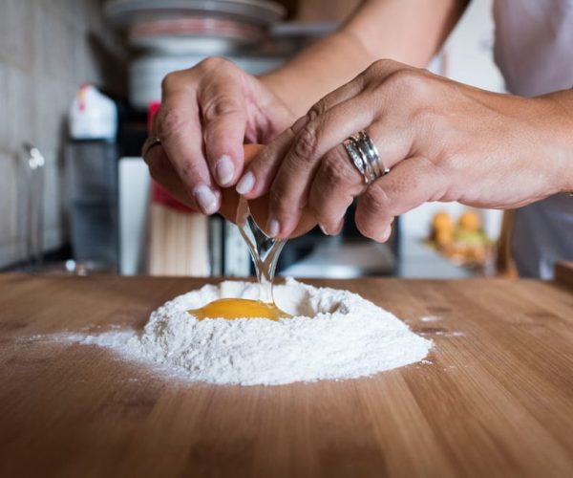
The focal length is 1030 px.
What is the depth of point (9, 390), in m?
0.47
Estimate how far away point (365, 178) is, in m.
0.49
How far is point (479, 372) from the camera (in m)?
0.50
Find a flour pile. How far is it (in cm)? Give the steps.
Location: (267, 342)
Edge pixels: (73, 339), (431, 342)
Span in the image = sqrt((431 - 73)^2 + (342 - 339)^2) = 358 px
True span: about 17.9 cm
Depth = focal length * true span / span in the image = 1030 * 17.9 / 358 = 51.5 cm
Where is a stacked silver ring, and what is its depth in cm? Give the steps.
Location: (365, 157)
Edge pixels: (352, 136), (377, 178)
Span in the image = sqrt((377 - 352)^2 + (178 - 136)^2) = 49 px
True span: about 2.3 cm
Depth = focal length * true span / span in the image = 1030 * 2.3 / 49 = 48.3 cm
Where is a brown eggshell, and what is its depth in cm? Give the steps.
Location: (259, 202)
Edge pixels: (225, 187), (305, 233)
Span in the image = sqrt((305 - 225)^2 + (233 - 187)^2) = 92 px
True span: about 4.9 cm
Depth = focal length * true span / span in the image = 1030 * 4.9 / 92 = 54.9 cm
